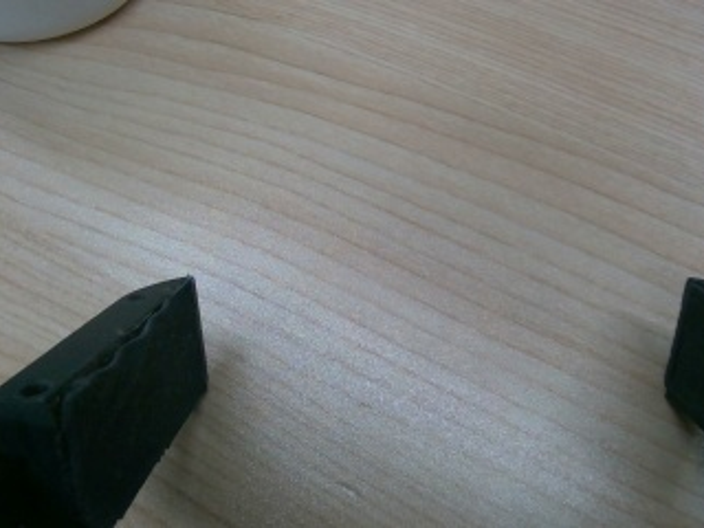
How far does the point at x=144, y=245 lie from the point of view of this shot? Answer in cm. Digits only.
11.3

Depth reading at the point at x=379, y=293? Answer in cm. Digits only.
10.3

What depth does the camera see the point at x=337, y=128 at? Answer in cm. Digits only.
12.5

